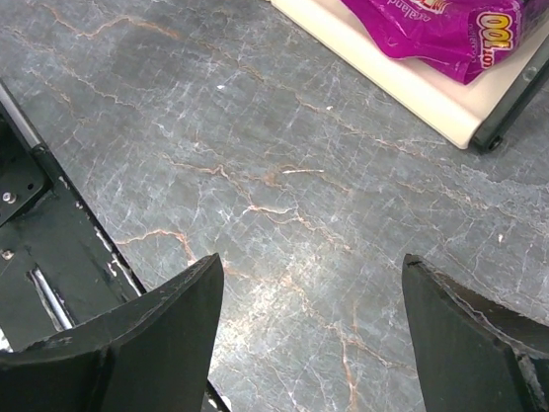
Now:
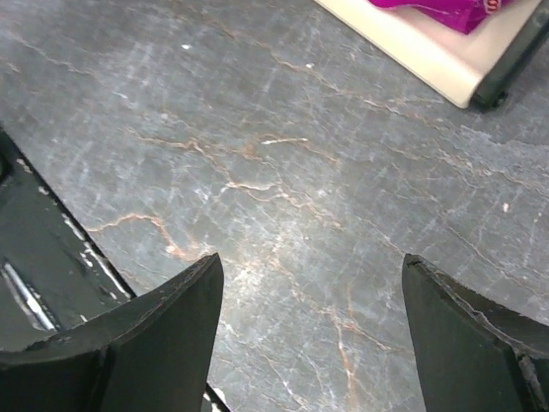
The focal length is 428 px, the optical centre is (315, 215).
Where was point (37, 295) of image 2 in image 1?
[61, 301]
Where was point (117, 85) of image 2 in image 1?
[156, 116]
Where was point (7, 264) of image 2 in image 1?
[37, 270]
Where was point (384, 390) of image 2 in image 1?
[384, 404]
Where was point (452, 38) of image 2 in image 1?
[453, 87]
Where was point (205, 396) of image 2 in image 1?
[211, 402]
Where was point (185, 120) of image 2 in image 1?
[214, 149]
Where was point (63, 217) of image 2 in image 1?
[95, 230]
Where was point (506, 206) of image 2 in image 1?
[500, 237]
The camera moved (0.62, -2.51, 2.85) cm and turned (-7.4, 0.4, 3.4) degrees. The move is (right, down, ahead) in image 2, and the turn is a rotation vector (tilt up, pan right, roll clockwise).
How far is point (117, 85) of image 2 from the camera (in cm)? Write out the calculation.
In image 1: (156, 116)
Lens distortion: small
With the camera's turn undone = (156, 116) rotated by (7.4, -0.4, -3.4) degrees = (139, 66)
Disparity in x = 139 − 117 = 22 px
Pixels from centre = 139 − 315 = -176 px
Depth = (focal length × move right − pixels from centre × move ahead) ÷ disparity = (428 × 0.62 − (-176) × 2.85) ÷ 22 = (265.36 − (-501.6)) ÷ 22 = 766.96 ÷ 22 = 34.9 cm
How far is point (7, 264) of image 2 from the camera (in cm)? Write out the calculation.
In image 1: (37, 270)
Lens distortion: small
With the camera's turn undone = (37, 270) rotated by (7.4, -0.4, -3.4) degrees = (38, 231)
Disparity in y = 231 − 264 = -33 px
Pixels from centre = 231 − 215 = 16 px
Depth = (focal length × move down − pixels from centre × move ahead) ÷ disparity = (428 × (-2.51) − 16 × 2.85) ÷ (-33) = (-1074.28 − 45.6) ÷ (-33) = -1119.88 ÷ (-33) = 33.9 cm
